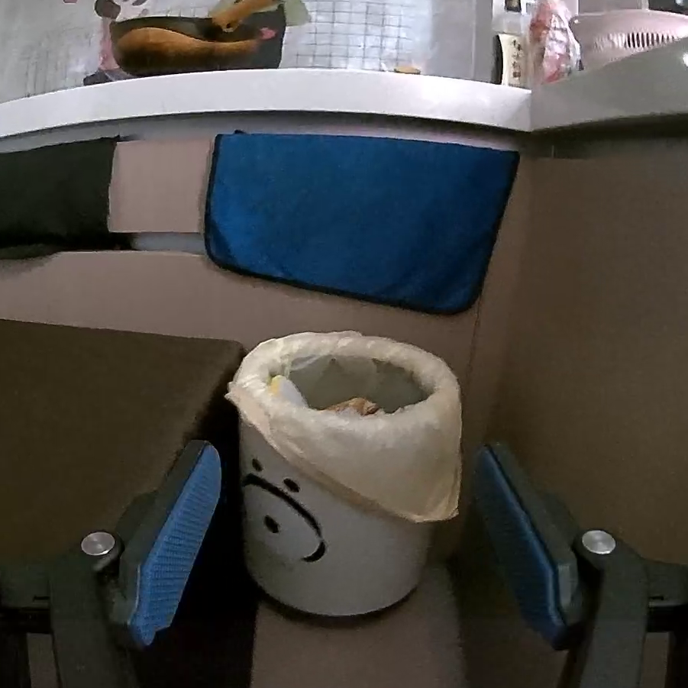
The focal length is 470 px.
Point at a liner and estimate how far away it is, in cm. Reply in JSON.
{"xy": [388, 457], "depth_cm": 38.5}
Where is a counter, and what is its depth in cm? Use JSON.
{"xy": [197, 101], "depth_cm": 50.2}
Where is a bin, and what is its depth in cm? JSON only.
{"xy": [342, 541], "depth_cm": 41.5}
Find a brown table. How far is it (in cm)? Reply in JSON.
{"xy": [59, 404], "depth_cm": 41.3}
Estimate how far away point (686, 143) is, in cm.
23.9
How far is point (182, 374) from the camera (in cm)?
51.2
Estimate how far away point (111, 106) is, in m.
0.504
